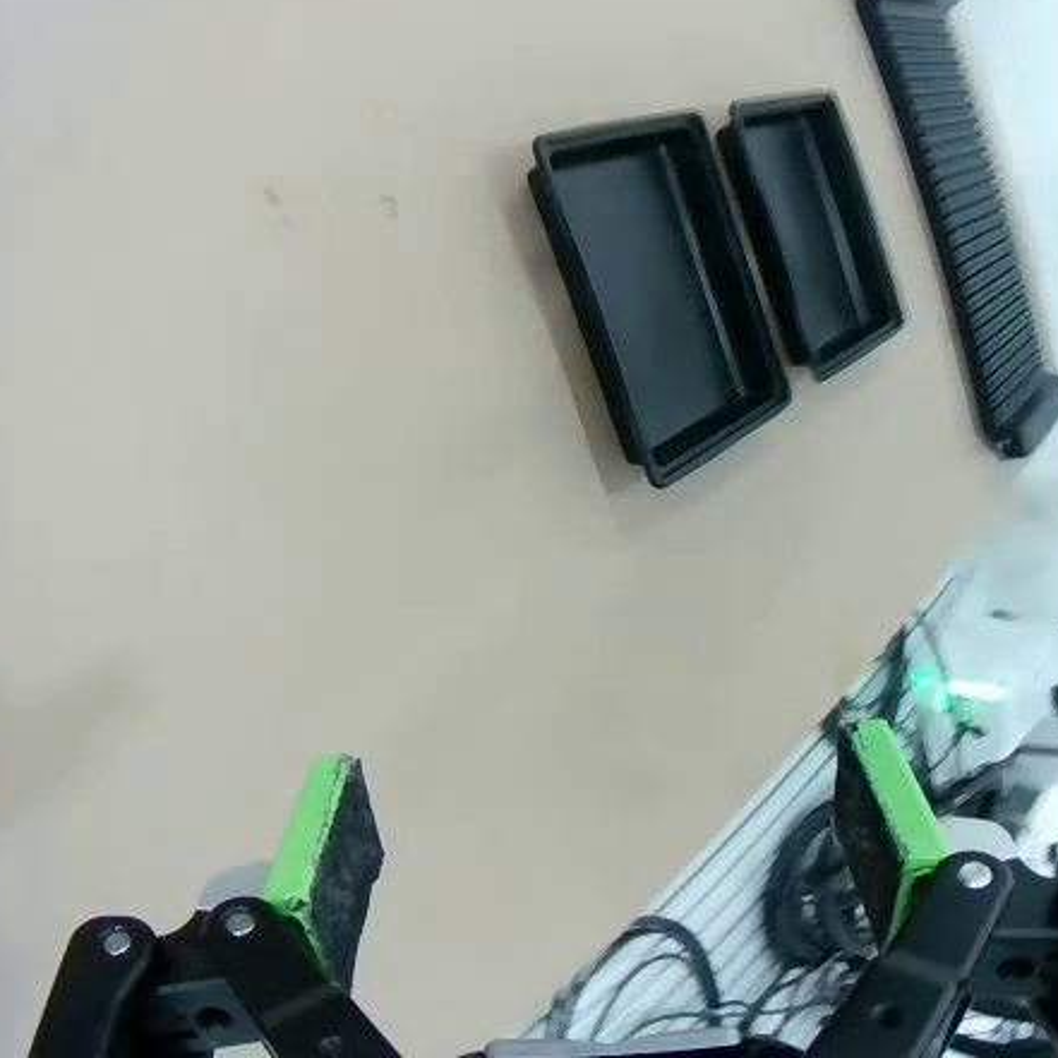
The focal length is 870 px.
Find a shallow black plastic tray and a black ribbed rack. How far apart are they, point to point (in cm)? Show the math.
Shallow black plastic tray: at (653, 260), depth ~ 48.7 cm
Black ribbed rack: at (903, 1), depth ~ 69.3 cm
Gap in the image plane ~ 40.6 cm
Depth gap = 69.3 - 48.7 = 20.6 cm
Distance = sqrt(gap in the image plane**2 + depth gap**2) = sqrt(40.6**2 + 20.6**2) = 45.5 cm
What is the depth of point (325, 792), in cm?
12.2
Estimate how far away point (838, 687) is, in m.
0.61
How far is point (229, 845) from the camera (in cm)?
31.0
